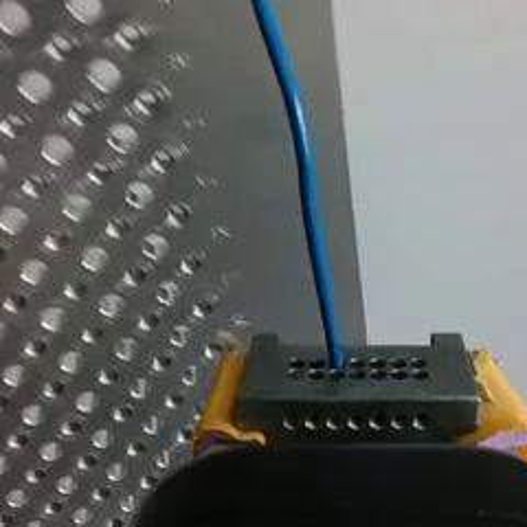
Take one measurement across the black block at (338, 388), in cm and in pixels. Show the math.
Actual size ≈ 3.9 cm
Endpoints: (240, 388), (477, 388)
Size in the image = 477 - 240 = 237 px
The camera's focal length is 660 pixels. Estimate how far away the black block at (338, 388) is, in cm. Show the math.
Depth = focal length × actual size / size in the image = 660 × 3.9 / 237 = 10.9 cm
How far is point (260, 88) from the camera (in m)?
0.213
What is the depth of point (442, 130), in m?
0.989
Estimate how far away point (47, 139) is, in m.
0.204
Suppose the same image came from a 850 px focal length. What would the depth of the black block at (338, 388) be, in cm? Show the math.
Depth = focal length × actual size / size in the image = 850 × 3.9 / 237 = 14.0 cm
